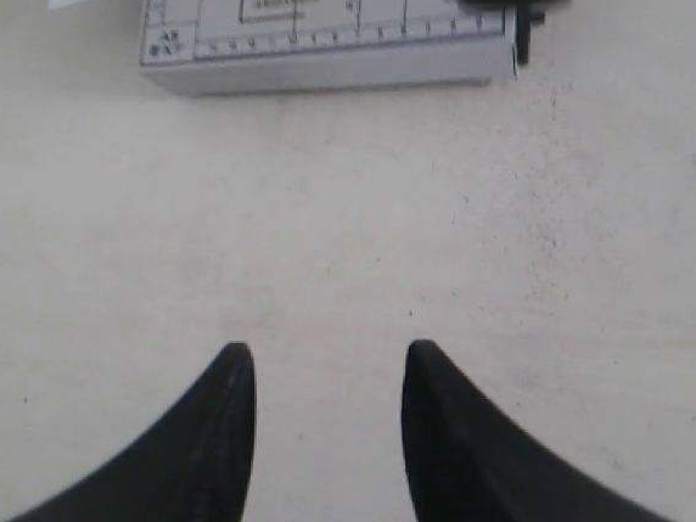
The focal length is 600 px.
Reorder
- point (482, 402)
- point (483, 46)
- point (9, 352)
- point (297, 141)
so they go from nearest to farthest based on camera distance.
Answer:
point (482, 402) → point (483, 46) → point (297, 141) → point (9, 352)

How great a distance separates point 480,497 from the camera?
72mm

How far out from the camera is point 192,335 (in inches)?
11.72

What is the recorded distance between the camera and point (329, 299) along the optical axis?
0.279m

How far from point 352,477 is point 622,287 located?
0.136 metres

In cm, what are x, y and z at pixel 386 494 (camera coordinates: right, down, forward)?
(1.6, 9.7, 26.0)

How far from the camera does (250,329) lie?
289mm

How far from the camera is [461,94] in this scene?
0.889 ft

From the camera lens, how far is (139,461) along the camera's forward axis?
0.250ft

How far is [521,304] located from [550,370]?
2.8 centimetres

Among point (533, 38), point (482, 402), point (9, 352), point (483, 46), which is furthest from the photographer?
point (9, 352)

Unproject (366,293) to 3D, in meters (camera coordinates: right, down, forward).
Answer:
(0.009, 0.015, 0.274)

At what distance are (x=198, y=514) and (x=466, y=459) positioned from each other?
3.3 cm

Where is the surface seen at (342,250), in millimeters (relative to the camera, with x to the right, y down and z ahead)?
(-3, -5, 280)

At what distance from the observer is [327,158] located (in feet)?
0.943

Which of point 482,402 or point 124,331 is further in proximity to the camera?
point 124,331

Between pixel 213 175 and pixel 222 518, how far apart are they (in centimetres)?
23.8

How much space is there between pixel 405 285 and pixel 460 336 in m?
0.032

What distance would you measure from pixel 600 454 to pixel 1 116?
36.6 cm

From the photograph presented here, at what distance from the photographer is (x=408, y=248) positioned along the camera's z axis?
0.270m

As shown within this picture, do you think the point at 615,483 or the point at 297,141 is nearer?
the point at 615,483

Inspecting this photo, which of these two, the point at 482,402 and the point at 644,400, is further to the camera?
the point at 644,400

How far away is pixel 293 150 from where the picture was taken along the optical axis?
0.964 feet
